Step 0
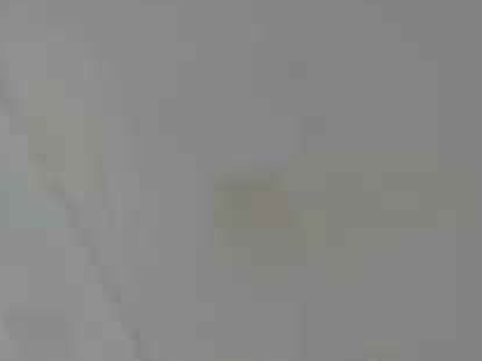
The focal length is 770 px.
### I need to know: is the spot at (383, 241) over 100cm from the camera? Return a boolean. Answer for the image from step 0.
false

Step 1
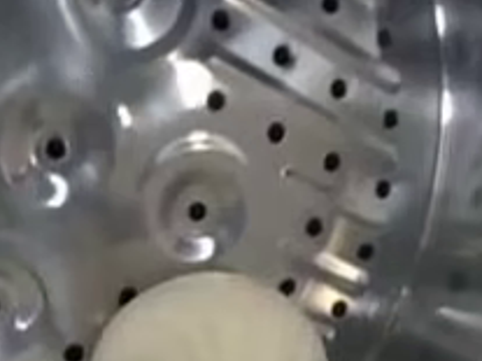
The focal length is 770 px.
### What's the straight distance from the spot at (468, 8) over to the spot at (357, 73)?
around 3.9cm

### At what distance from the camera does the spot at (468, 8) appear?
around 24.6cm

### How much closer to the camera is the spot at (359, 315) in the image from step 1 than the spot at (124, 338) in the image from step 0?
33.5cm

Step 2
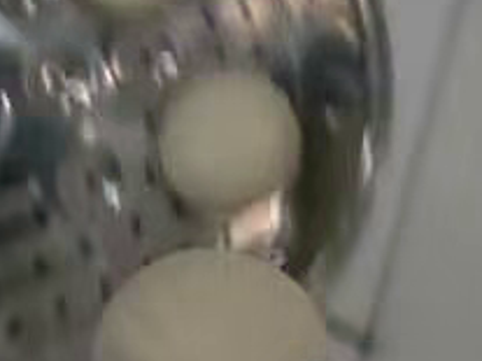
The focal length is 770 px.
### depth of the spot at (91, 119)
around 38.3cm

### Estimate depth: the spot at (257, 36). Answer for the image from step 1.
around 24.2cm

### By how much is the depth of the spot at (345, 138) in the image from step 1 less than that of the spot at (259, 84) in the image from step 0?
31.4cm

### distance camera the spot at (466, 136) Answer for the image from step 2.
around 64.4cm

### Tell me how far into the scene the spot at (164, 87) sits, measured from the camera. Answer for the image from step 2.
around 40.1cm

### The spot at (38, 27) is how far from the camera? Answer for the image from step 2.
around 37.6cm

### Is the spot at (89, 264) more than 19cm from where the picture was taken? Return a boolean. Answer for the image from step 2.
true

